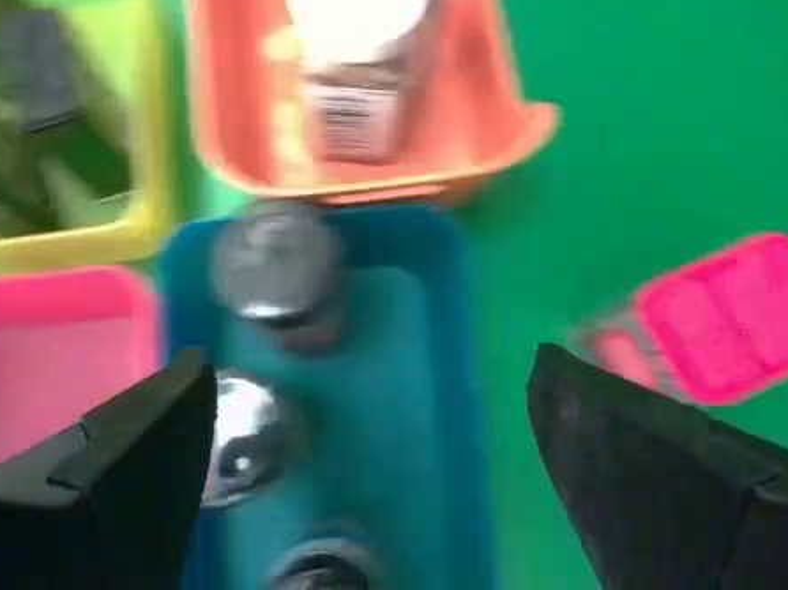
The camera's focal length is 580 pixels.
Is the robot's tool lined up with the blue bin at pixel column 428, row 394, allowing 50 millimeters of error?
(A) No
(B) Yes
(A) No
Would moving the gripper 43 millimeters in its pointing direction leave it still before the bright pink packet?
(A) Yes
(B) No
(A) Yes
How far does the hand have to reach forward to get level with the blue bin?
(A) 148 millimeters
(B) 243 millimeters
(A) 148 millimeters
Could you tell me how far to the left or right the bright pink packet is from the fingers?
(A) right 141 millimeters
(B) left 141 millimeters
(A) right 141 millimeters
